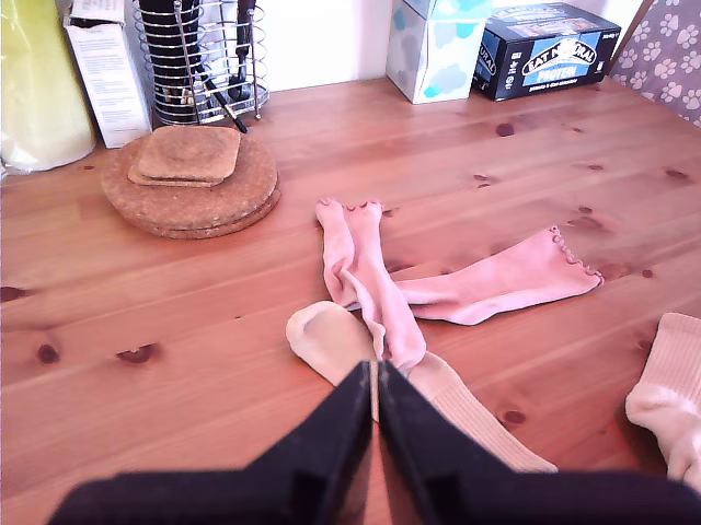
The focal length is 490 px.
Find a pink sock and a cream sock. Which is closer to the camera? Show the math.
Pink sock: at (356, 278), depth ≈ 43.7 cm
Cream sock: at (663, 404), depth ≈ 36.3 cm
Comparison: 36.3 < 43.7
Closer to the camera: cream sock
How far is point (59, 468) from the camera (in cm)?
33.6
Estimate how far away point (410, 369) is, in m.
0.389
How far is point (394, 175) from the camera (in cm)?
61.7
